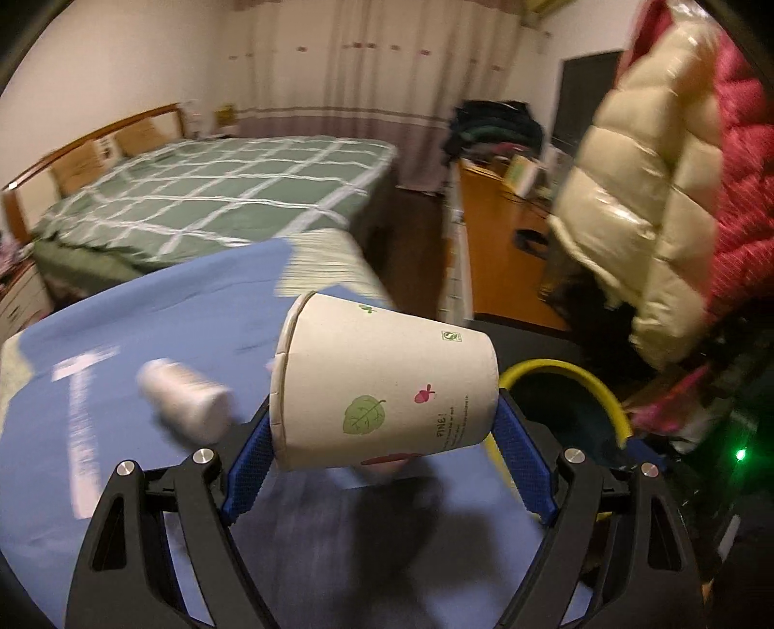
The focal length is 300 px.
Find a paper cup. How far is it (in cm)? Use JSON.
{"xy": [366, 383], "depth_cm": 9.8}
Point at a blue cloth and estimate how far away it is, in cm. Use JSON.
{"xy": [213, 313], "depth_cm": 29.0}
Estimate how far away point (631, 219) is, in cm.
26.3
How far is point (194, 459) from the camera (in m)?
0.062
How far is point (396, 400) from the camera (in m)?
0.098
